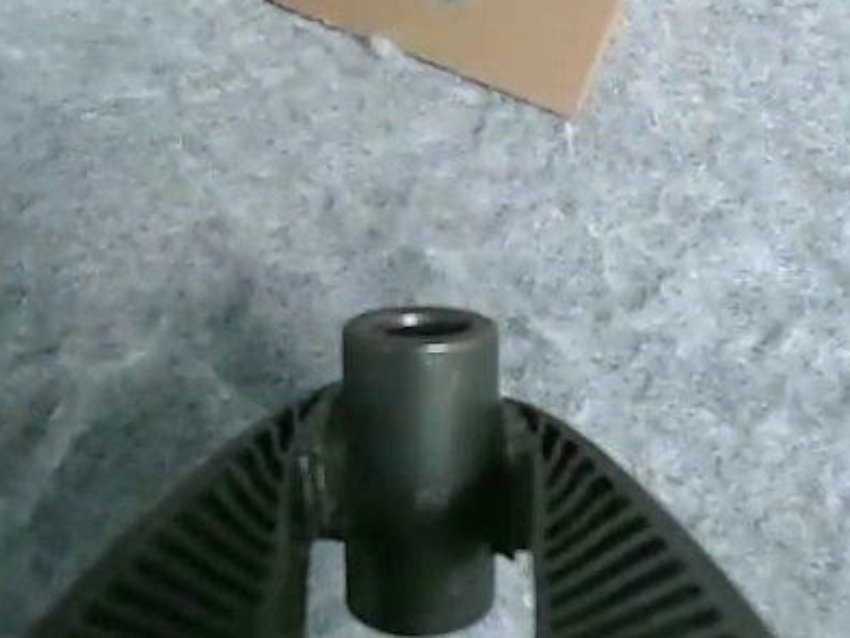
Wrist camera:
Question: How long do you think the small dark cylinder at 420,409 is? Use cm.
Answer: 3.8 cm

